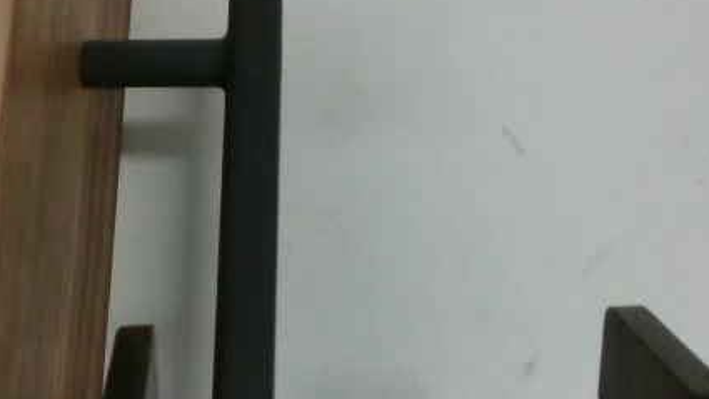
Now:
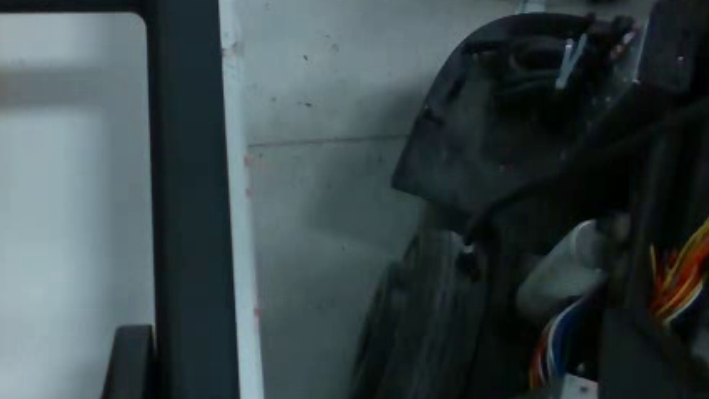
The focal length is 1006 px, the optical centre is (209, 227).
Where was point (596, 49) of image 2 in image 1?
out of view
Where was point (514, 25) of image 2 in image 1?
out of view
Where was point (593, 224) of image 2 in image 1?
out of view
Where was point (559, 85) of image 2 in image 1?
out of view
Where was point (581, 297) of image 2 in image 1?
out of view
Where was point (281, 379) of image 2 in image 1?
out of view
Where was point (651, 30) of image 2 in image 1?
out of view
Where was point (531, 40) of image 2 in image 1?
out of view
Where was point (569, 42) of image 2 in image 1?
out of view
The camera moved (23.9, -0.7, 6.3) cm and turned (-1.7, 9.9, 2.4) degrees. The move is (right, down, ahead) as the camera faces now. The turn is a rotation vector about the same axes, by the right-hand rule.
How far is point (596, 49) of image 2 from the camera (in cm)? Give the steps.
Match in image 1: out of view, so can't triangulate
Estimated depth ~ 63.8 cm
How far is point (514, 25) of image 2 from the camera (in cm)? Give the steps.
Match in image 1: out of view, so can't triangulate
Estimated depth ~ 71.9 cm
